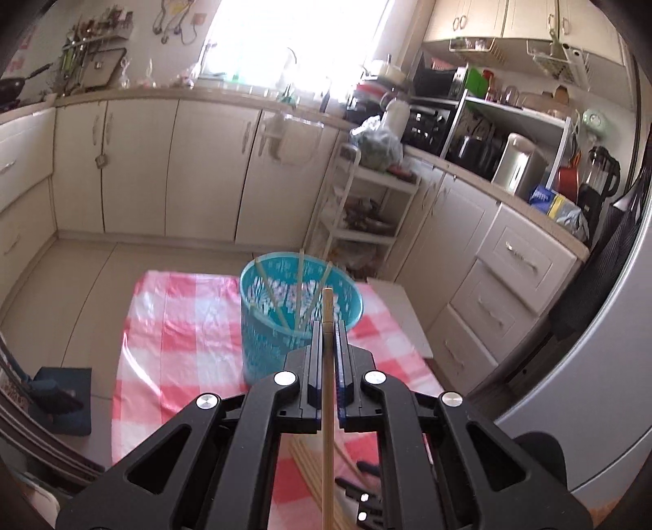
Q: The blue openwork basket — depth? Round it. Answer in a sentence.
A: The blue openwork basket sits about 0.33 m away.
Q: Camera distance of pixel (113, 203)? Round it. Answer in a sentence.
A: It's 0.87 m away.
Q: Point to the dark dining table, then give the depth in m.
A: I can't find the dark dining table in this picture.
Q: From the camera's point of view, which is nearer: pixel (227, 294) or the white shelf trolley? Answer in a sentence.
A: The closer one is pixel (227, 294).
